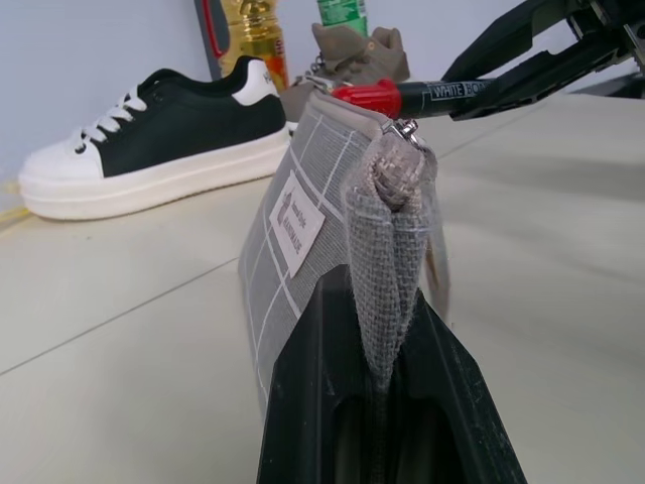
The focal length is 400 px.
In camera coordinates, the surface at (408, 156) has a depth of 6.6 centimetres.
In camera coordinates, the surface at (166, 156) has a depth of 35.0 centimetres.
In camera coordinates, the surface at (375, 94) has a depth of 17.6 centimetres.
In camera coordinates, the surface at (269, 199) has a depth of 18.4 centimetres.
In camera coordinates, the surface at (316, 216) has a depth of 13.4 centimetres.
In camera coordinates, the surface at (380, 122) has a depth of 10.8 centimetres.
